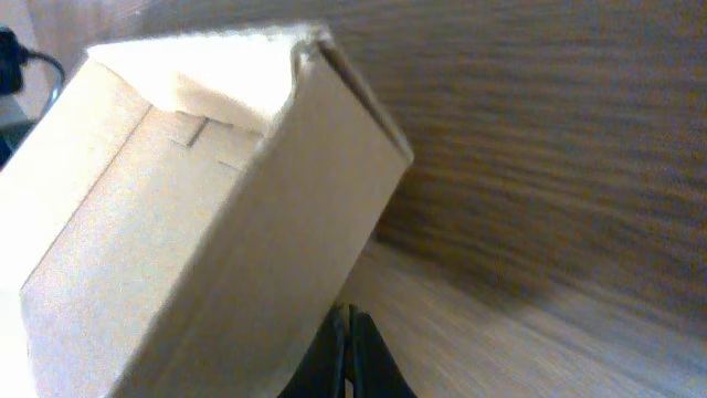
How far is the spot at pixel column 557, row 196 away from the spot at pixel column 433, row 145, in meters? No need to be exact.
0.03 meters.
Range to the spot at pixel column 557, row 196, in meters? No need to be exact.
0.08 meters.
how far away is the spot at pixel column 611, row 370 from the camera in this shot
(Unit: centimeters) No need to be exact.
8 centimeters.
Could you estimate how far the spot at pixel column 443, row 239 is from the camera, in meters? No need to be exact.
0.10 meters.
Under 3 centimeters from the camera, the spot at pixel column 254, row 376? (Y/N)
N.
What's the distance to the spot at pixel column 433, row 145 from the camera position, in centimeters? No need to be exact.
10 centimeters.
